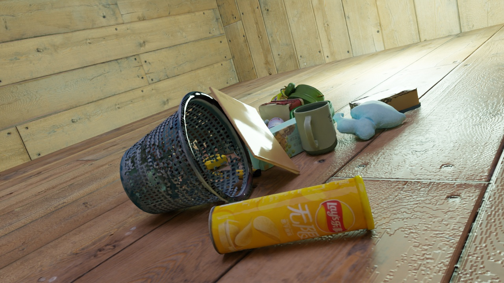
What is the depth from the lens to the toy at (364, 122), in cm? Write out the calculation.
Edge pixels: (339, 132), (396, 109)
Physical span across the line of sight ≈ 14.6 cm
Span in pixels = √((396 - 339)² + (132 - 109)²) = 61 px
Focal length ≈ 360 px
Depth = focal length × physical span / span in pixels = 360 × 14.6 / 61 = 86.2 cm
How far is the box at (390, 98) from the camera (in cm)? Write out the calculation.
Edge pixels: (348, 103), (420, 103)
Physical span across the line of sight ≈ 19.2 cm
Span in pixels = 420 - 348 = 72 px
Depth = focal length × physical span / span in pixels = 360 × 19.2 / 72 = 96.0 cm
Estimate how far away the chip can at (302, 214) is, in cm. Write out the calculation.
Edge pixels: (210, 236), (369, 202)
Physical span across the line of sight ≈ 22.2 cm
Span in pixels = √((369 - 210)² + (236 - 202)²) = 163 px
Depth = focal length × physical span / span in pixels = 360 × 22.2 / 163 = 49.0 cm
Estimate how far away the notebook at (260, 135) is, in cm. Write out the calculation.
Edge pixels: (209, 87), (299, 173)
Physical span across the line of sight ≈ 25.3 cm
Span in pixels = √((299 - 209)² + (173 - 87)²) = 124 px
Depth = focal length × physical span / span in pixels = 360 × 25.3 / 124 = 73.5 cm
